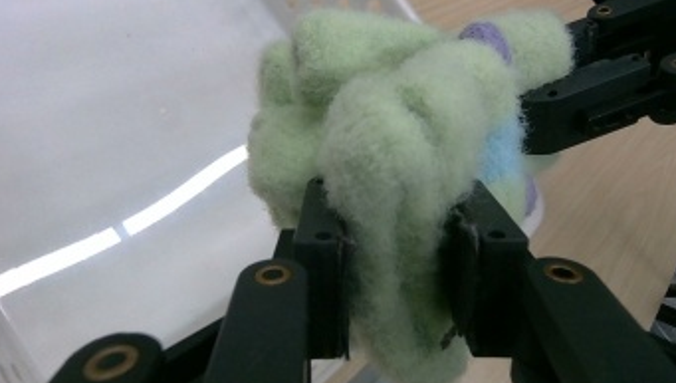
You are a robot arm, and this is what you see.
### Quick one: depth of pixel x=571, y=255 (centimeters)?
About 32.3 centimeters.

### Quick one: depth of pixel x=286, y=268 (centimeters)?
About 6.9 centimeters.

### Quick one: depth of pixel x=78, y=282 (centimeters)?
About 18.2 centimeters.

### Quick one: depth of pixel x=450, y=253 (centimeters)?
About 8.4 centimeters.

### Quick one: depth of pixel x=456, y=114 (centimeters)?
About 7.5 centimeters.

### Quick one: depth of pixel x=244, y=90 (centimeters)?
About 24.9 centimeters.

